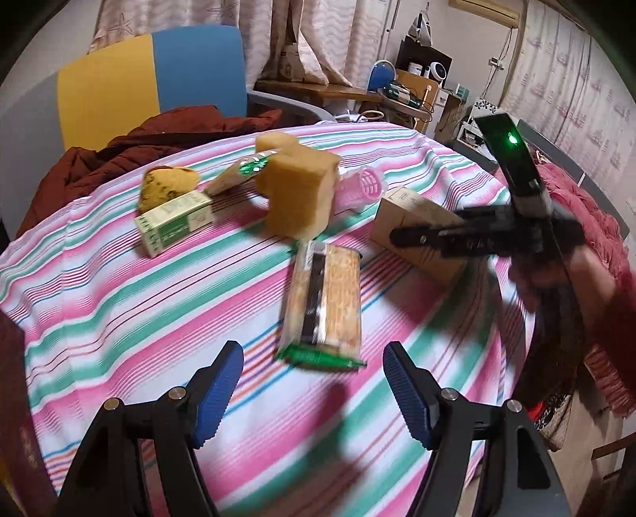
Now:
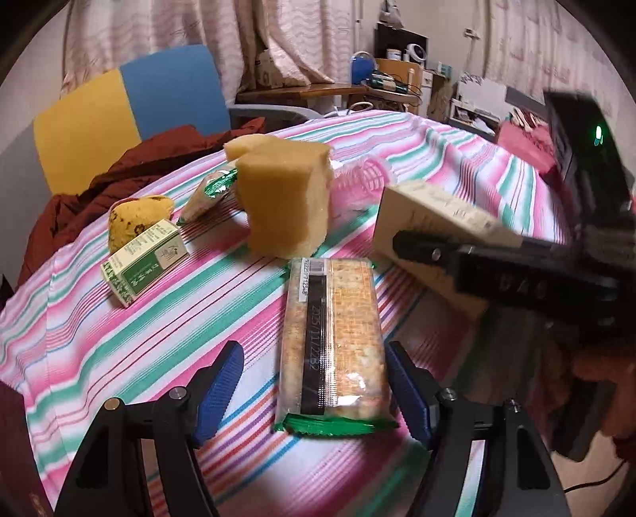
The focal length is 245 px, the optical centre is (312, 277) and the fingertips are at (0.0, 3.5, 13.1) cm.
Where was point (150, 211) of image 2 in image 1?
[182, 180]
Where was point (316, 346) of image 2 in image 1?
[315, 301]
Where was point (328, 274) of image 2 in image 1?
[327, 254]
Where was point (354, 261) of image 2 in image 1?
[347, 249]
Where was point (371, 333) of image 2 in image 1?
[353, 298]
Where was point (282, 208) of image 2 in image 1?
[300, 200]
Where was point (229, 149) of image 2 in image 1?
[259, 141]
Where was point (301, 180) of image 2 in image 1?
[315, 180]
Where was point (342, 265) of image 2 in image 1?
[338, 250]
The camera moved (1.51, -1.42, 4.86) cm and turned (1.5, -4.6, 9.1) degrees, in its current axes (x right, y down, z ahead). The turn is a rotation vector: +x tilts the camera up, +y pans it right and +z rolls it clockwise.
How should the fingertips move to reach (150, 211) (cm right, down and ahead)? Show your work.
Same point in image 1: (182, 180)
Lens distortion: too large to triangulate
Depth by eye: about 18.2 cm
Right of the camera: about -14.8 cm
Down from the camera: about -6.1 cm
From the fingertips = (right, down, depth) - fingertips = (-14.8, -6.1, 18.2) - (0.0, 3.5, 13.1) = (-14.8, -9.6, 5.1) cm
Is that point where the fingertips would close? no
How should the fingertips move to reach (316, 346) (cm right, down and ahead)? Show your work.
Same point in image 1: (315, 301)
Lens distortion: small
Corrected for the turn = (315, 301) rotated by (-1.5, 4.6, -9.1) degrees = (339, 305)
Parallax in y = 305 - 346 = -41 px
Pixels from centre = 305 - 277 = 28 px
Depth = (focal length * move down - pixels from centre * move ahead) / parallax = (245 * (-1.42) - 28 * 4.86) / (-41) = (-347.9 - 136.08) / (-41) = -483.98 / (-41) = 11.8 cm
Right of the camera = (x - centre x) * depth / focal length = (316 - 312) * 11.8 / 245 = 0.2 cm
Down from the camera = (y - centre y) * depth / focal length = (346 - 277) * 11.8 / 245 = 3.3 cm
From the fingertips = (right, down, depth) - fingertips = (0.2, 3.3, 11.8) - (0.0, 3.5, 13.1) = (0.2, -0.2, -1.3) cm
Is that point where the fingertips would close? yes
